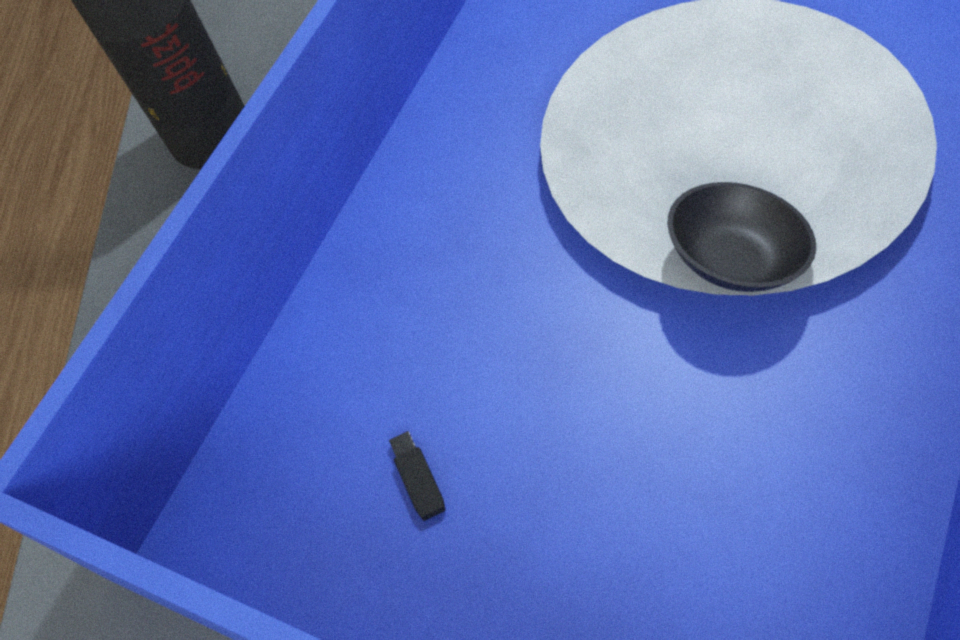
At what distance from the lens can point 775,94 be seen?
0.590m

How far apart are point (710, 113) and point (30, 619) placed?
0.489 meters

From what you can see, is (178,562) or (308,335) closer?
(178,562)

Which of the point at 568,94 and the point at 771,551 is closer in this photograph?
the point at 771,551

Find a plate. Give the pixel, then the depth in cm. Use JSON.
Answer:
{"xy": [738, 122], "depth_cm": 58.3}

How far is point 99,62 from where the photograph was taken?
1795 millimetres

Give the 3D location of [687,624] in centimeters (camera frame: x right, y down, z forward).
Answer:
(9.9, 14.5, 44.4)

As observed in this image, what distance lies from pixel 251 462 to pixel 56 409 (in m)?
0.127

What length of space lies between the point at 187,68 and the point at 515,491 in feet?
1.054

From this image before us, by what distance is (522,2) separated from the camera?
66.8cm

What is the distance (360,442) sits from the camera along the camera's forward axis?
0.514m

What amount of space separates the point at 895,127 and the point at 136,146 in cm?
49.7

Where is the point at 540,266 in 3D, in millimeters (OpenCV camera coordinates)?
(36, -32, 555)

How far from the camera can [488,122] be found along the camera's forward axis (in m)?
0.617

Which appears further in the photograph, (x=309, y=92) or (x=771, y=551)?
(x=309, y=92)

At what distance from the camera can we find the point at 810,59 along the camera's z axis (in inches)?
23.32

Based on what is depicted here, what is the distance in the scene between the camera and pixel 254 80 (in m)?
0.671

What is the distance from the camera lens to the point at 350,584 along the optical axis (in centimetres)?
47.6
